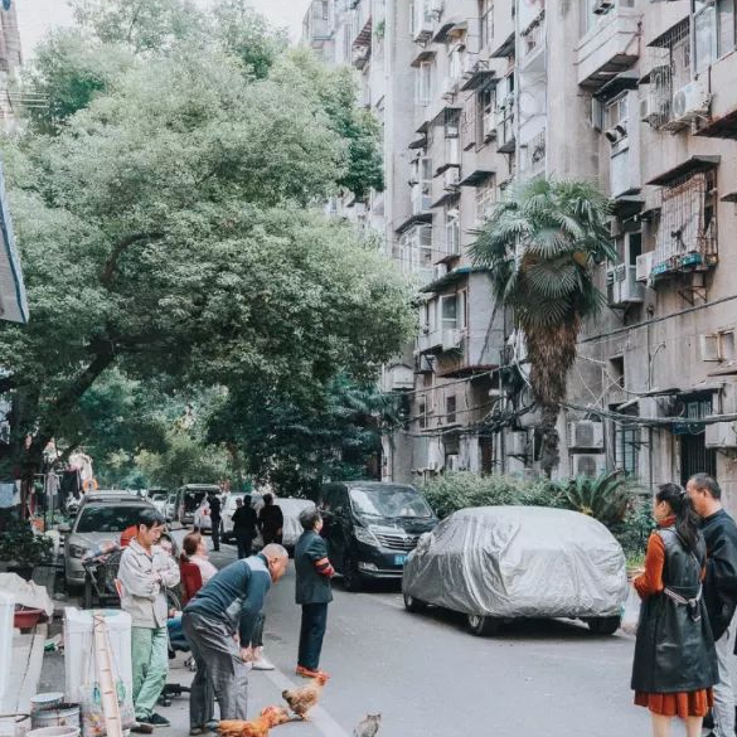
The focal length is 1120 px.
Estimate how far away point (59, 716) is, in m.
7.391
